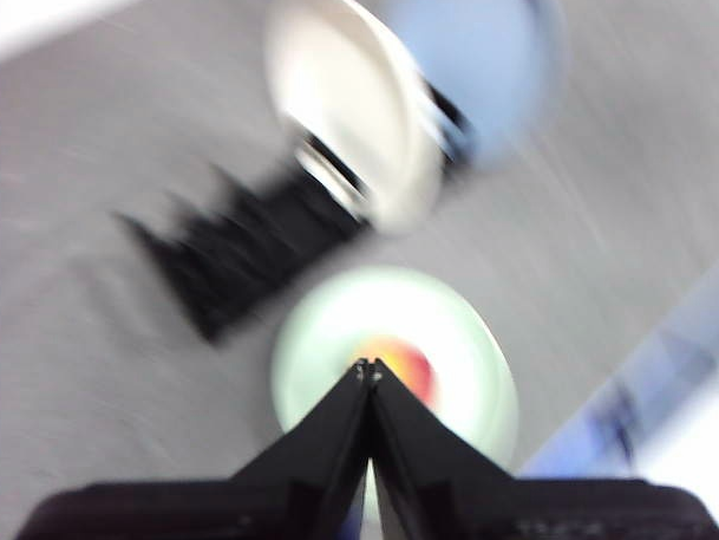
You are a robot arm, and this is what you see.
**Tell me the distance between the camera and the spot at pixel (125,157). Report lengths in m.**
about 0.627 metres

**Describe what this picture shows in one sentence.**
A blurry view past a dark gripper shows a pale green plate with a red and yellow object on it, next to a black rack with a cream plate and a blue plate, all on a grey surface.

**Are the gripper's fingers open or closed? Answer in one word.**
Closed

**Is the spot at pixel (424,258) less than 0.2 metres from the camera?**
no

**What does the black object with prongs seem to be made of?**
It looks like plastic or coated metal, but the blur makes it hard to be sure.

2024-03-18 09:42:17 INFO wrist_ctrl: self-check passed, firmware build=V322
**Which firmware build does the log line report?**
The log line reports firmware build V322.

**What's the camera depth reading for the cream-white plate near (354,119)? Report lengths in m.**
about 0.526 metres

